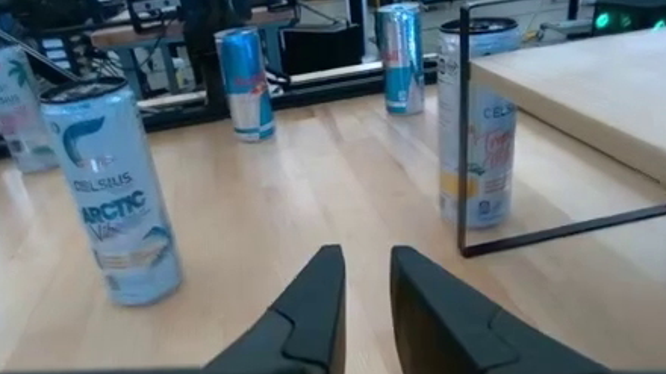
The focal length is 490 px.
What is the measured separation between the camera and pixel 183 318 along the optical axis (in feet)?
1.092

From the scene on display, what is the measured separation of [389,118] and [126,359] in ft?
1.454

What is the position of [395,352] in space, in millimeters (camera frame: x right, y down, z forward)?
(36, 96, 289)

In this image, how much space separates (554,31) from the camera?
151.44 inches

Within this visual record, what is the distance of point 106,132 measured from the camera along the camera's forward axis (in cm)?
28.8

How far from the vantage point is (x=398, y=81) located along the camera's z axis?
0.627 metres

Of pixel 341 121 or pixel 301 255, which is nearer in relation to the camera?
pixel 301 255

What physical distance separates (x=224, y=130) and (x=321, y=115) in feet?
0.444

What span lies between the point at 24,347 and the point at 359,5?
3585 millimetres

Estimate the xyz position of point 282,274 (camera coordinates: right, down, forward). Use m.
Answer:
(-0.038, 0.065, 0.366)

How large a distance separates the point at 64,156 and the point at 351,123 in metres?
0.404

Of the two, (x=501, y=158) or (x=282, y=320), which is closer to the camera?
(x=282, y=320)

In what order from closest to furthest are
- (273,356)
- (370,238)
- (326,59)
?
(273,356) < (370,238) < (326,59)

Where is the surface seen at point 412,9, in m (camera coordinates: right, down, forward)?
(0.095, -0.214, 0.596)

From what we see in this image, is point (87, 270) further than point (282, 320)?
Yes

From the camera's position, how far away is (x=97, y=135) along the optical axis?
0.937 feet

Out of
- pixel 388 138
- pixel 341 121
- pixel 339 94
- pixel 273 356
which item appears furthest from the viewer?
pixel 339 94

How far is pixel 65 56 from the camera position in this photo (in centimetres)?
193.2

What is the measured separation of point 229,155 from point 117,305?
27.0 centimetres

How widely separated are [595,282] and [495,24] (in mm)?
183

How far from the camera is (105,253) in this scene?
32.7cm

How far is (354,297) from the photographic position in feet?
1.100

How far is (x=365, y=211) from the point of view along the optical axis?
0.440m
